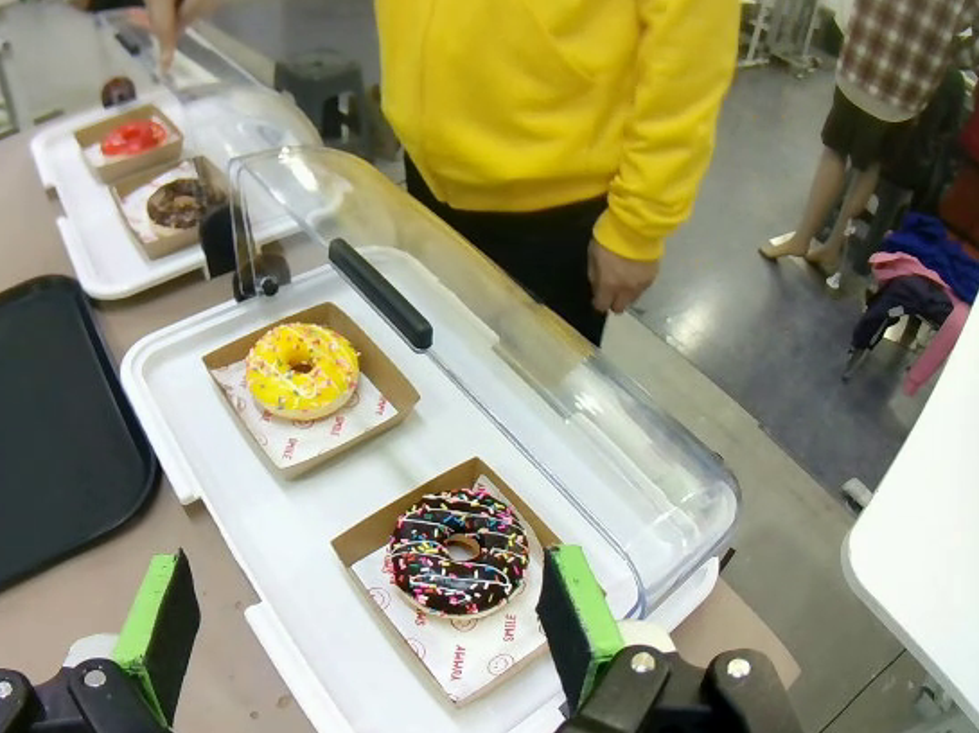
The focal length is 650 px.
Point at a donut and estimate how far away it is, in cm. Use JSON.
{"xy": [473, 520], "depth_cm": 43.0}
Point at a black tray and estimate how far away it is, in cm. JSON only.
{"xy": [15, 457], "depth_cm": 48.8}
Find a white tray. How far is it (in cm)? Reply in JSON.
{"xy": [381, 714], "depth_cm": 36.8}
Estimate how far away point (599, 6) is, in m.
0.493
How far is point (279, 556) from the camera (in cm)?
44.4
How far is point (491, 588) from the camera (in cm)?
40.1
